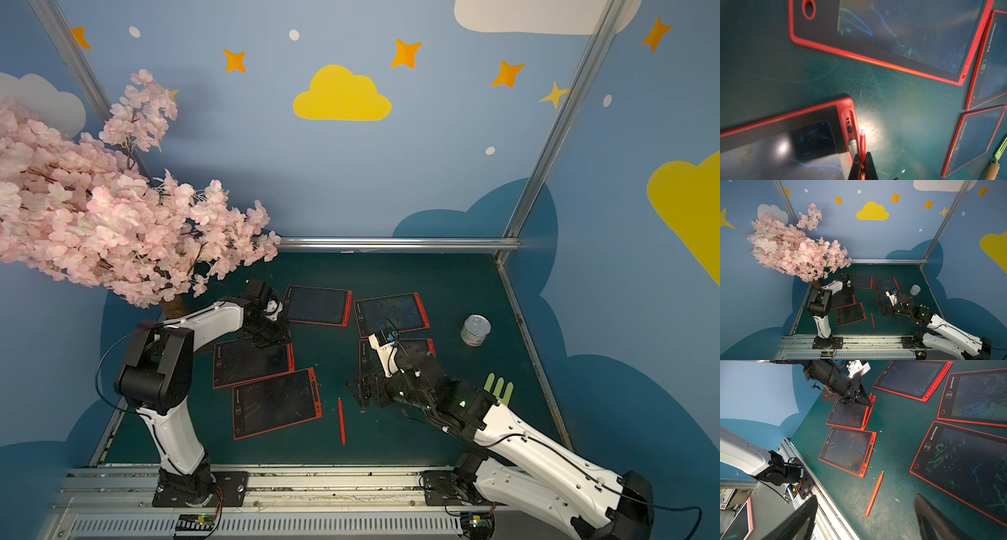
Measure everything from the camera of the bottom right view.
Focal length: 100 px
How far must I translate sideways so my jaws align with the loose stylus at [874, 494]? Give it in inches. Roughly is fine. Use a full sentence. The left/right displacement of the loose stylus at [874, 494] relative to the tool tip is 1 in right.
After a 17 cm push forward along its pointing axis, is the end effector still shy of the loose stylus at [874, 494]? Nope.
